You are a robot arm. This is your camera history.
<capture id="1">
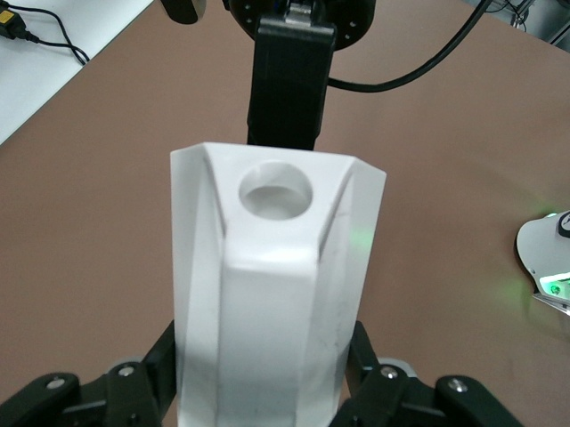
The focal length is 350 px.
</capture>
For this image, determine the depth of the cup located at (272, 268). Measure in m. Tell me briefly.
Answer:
That's 0.094 m.
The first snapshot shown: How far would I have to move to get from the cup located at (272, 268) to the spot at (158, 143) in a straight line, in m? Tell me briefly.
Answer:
Straight line: 0.607 m.
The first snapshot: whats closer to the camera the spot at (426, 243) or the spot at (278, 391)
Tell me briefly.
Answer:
Going with the spot at (278, 391).
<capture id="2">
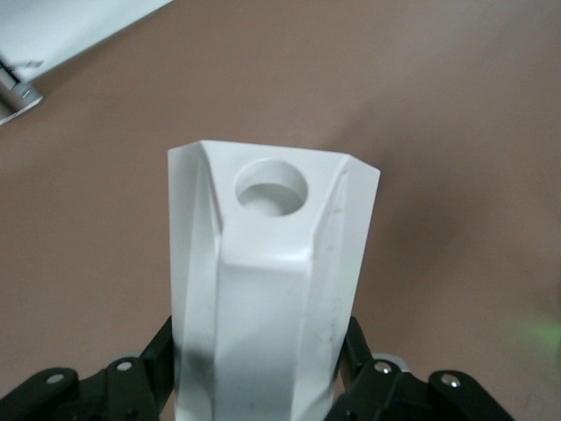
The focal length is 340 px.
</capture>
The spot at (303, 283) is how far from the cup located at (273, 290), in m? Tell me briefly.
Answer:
Best guess: 0.009 m.
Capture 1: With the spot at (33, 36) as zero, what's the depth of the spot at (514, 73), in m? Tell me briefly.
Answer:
0.225 m, approximately.
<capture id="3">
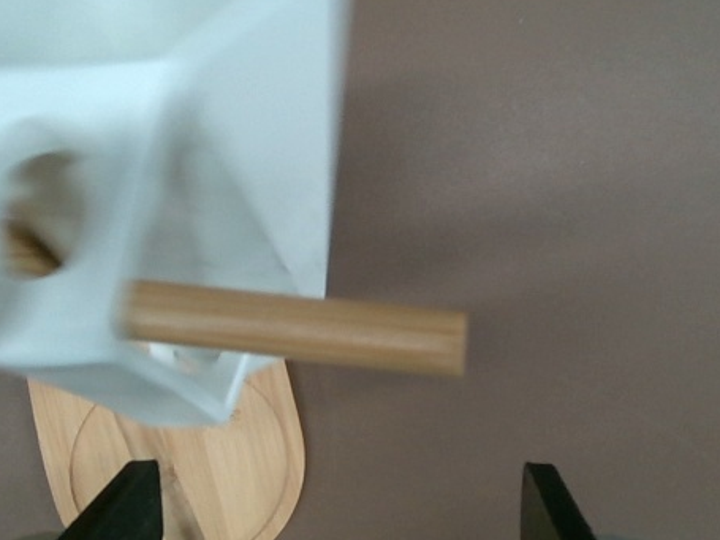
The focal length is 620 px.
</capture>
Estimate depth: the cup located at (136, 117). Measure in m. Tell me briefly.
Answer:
Close to 0.111 m.
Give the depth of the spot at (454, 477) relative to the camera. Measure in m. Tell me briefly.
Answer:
0.394 m from the camera.
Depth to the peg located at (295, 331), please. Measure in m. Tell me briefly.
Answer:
The peg located at (295, 331) sits about 0.096 m away.
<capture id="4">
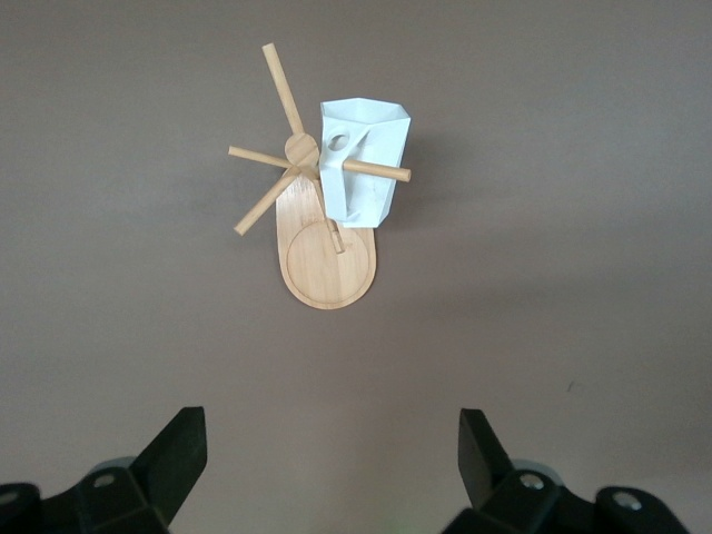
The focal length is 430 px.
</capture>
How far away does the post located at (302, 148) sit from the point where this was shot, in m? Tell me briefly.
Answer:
About 0.315 m.
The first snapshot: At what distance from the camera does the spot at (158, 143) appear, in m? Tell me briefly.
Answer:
The camera is 0.634 m from the spot at (158, 143).
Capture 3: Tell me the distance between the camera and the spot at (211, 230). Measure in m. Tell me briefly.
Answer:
0.138 m from the camera.
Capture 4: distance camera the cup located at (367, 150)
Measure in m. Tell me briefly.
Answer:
The camera is 0.360 m from the cup located at (367, 150).
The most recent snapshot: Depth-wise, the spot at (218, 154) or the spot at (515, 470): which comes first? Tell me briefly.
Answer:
The spot at (515, 470) is nearer the lens.
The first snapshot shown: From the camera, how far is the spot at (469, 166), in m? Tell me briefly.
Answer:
0.741 m from the camera.
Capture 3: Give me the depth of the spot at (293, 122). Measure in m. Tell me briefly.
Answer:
Approximately 0.155 m.
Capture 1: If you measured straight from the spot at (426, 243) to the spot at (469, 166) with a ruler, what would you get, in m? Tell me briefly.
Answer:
About 0.224 m, straight-line.
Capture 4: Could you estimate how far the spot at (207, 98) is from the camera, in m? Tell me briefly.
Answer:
Roughly 0.589 m.
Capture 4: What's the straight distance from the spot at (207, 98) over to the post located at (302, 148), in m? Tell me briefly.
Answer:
It comes to 0.353 m.
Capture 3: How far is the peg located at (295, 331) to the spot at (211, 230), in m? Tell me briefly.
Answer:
Estimated: 0.052 m.
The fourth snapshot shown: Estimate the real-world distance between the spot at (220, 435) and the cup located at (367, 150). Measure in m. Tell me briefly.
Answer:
Roughly 0.516 m.
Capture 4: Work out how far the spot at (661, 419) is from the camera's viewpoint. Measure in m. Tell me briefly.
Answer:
Roughly 0.684 m.
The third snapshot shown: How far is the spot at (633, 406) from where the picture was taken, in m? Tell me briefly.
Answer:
Roughly 0.419 m from the viewpoint.
